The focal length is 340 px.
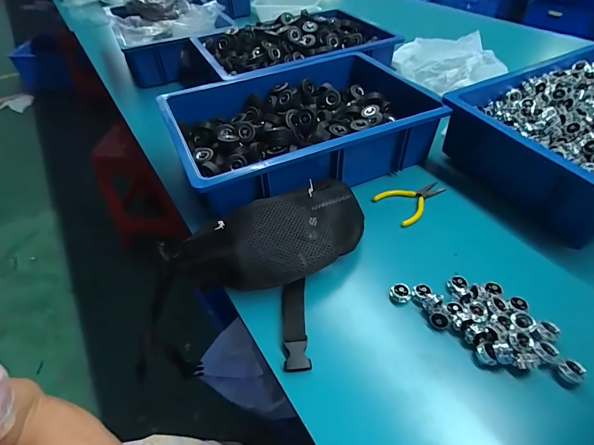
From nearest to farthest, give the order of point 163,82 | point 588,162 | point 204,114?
point 588,162 < point 204,114 < point 163,82

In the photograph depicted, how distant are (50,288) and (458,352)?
1.51m

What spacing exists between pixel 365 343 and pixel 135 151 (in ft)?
3.57

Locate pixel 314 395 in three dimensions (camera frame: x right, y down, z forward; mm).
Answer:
(19, 189, 372)

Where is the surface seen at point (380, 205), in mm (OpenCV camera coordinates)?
(137, -29, 563)

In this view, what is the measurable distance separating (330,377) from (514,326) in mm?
219

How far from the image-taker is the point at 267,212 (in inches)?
17.13

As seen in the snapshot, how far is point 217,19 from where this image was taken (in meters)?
0.96

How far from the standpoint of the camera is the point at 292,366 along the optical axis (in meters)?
0.38

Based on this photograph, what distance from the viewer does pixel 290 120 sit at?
63.0cm

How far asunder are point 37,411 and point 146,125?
3.177ft

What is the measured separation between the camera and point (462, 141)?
60.4cm

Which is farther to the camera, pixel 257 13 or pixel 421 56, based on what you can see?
pixel 257 13

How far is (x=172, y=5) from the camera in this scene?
40.87 inches

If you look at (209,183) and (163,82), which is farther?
(163,82)

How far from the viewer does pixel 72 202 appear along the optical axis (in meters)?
1.77

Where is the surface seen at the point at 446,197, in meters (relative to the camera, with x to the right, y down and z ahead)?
(0.253, -0.043, 0.576)

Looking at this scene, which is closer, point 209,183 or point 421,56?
point 209,183

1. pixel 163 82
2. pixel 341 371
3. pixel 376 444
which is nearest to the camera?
pixel 376 444

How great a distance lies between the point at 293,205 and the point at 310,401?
0.24 metres

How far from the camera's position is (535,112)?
58.5cm

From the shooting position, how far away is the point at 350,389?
37.5 cm

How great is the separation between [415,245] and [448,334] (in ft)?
0.47
